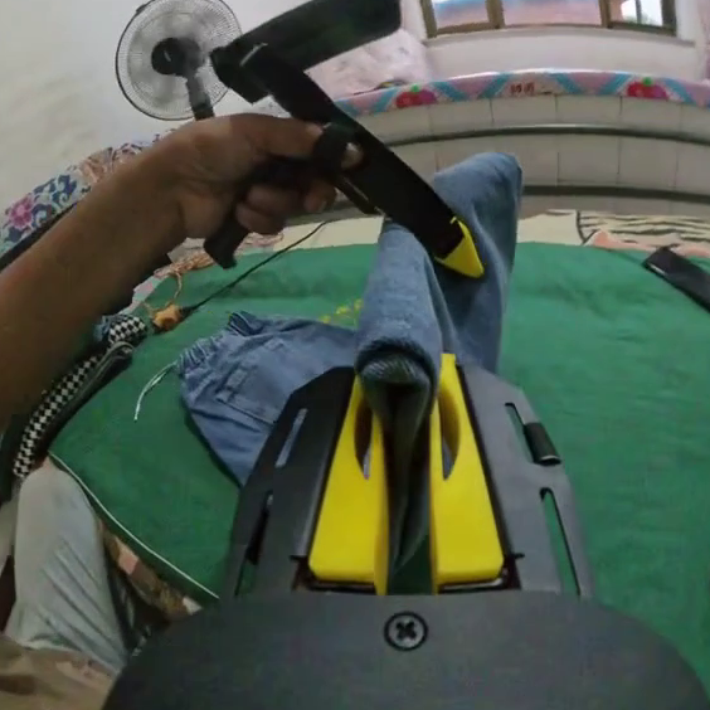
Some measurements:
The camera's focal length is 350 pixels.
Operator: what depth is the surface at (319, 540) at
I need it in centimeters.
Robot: 6.6 centimeters
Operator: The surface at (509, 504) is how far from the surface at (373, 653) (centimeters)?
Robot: 4.1 centimeters
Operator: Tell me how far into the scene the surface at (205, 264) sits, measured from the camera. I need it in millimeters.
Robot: 1222 millimeters
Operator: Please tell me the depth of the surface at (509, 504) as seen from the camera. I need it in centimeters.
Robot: 6.5 centimeters
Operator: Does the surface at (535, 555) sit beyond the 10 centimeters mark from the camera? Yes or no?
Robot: No
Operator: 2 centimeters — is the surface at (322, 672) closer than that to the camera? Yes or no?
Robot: No
